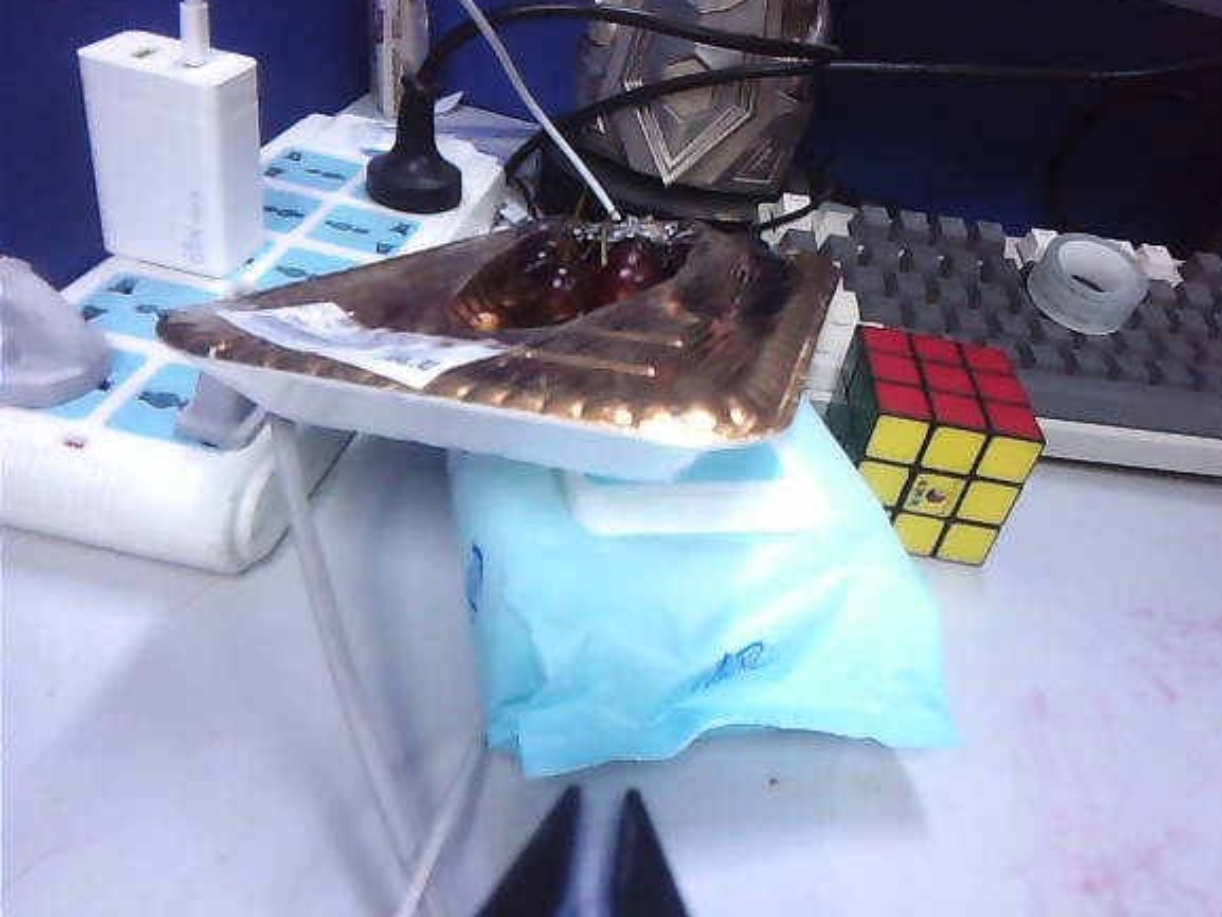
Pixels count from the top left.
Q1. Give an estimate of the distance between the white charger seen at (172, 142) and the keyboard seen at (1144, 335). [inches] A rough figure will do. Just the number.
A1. 15

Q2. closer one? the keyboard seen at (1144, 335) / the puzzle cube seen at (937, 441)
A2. puzzle cube

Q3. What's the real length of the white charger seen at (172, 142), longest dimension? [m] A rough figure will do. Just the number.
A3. 0.07

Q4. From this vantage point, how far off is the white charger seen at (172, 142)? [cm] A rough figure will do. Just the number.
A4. 31

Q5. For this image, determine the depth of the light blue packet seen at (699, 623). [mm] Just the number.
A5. 229

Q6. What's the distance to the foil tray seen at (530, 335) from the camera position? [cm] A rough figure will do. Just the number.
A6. 24

